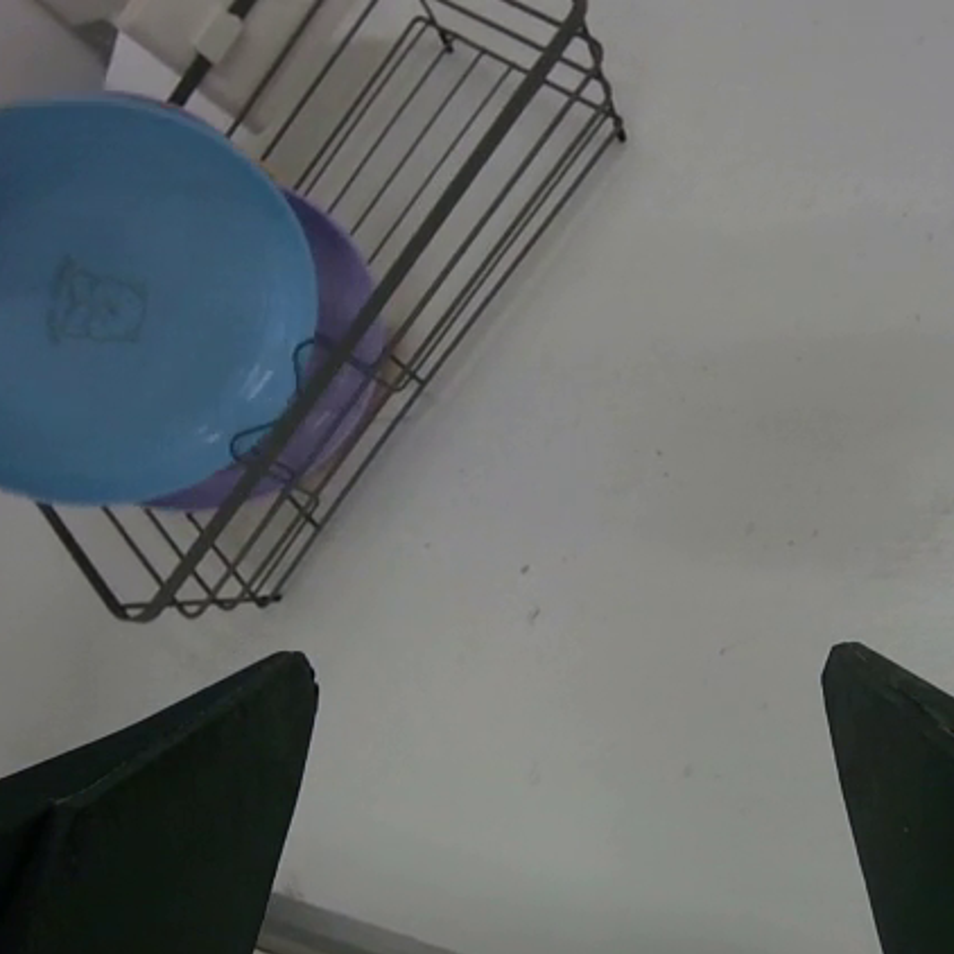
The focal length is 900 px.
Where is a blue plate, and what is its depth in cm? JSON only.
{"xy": [89, 351], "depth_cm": 42.6}
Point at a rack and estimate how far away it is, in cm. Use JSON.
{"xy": [441, 123], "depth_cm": 58.1}
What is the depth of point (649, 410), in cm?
48.3
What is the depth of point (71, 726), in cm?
62.6
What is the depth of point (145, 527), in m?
0.629
